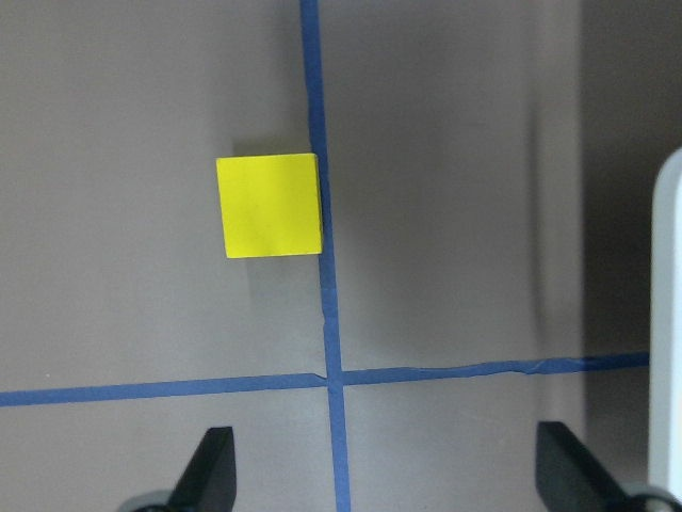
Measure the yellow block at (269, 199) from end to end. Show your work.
True size ~ 5.0 cm
Edges: (267, 156), (272, 255)
Apparent size = sqrt((272 - 267)**2 + (255 - 156)**2) = 99 px
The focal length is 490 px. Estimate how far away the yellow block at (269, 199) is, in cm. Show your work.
Depth = focal length * true size / apparent size = 490 * 5.0 / 99 = 24.7 cm
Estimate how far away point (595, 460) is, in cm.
12.2
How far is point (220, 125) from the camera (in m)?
0.29
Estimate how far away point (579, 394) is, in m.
0.33
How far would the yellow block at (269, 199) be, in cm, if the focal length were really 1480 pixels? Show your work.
Depth = focal length * true size / apparent size = 1480 * 5.0 / 99 = 74.7 cm
